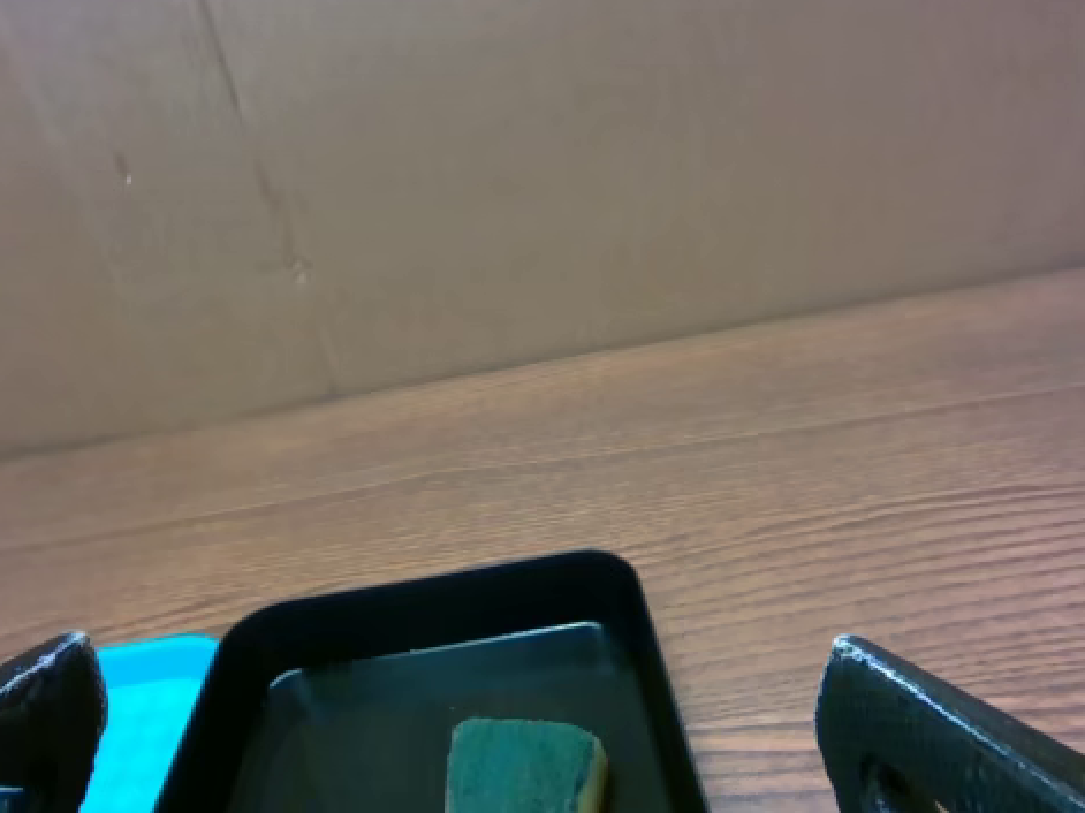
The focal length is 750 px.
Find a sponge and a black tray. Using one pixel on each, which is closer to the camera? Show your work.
Sponge: pixel (526, 768), depth: about 25.6 cm
Black tray: pixel (353, 671), depth: about 35.1 cm
Comparison: 25.6 < 35.1
Answer: sponge
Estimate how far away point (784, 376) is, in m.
0.514
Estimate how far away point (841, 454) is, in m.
0.422
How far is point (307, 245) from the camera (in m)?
0.592
